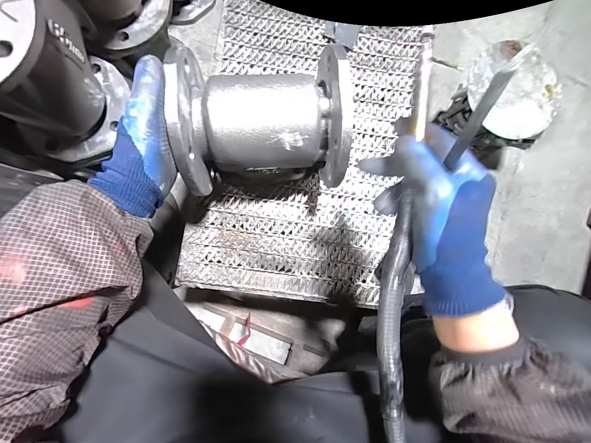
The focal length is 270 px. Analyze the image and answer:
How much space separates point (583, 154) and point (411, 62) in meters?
0.593

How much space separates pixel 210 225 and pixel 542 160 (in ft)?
2.720

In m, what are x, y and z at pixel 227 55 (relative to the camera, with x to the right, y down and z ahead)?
(-0.119, -0.290, 0.465)

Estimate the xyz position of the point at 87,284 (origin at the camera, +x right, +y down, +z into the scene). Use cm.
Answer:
(-16.4, 4.9, 20.9)

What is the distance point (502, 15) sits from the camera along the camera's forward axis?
70.5 centimetres

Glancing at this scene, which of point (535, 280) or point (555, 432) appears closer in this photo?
point (555, 432)

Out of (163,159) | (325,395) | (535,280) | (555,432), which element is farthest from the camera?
(535,280)

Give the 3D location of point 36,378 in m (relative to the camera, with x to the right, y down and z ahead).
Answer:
(-0.180, 0.109, 0.185)

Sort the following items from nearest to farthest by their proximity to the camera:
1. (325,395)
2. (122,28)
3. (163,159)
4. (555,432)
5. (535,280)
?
1. (555,432)
2. (163,159)
3. (325,395)
4. (122,28)
5. (535,280)

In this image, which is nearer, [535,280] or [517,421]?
[517,421]

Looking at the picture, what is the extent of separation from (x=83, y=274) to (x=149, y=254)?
0.370 meters

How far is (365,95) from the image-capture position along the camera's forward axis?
0.482 metres

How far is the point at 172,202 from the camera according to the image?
0.611m

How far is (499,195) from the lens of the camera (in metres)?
0.699

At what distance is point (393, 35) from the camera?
483 mm

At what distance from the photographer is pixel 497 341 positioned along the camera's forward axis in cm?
20.0

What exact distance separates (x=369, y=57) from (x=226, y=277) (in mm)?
470

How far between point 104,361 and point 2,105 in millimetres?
304

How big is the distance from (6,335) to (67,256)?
0.060 metres

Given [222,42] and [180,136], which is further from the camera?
[222,42]

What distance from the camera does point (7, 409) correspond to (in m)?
0.176

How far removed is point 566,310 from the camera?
25.6 cm

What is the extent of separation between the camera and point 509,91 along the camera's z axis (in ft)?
1.506
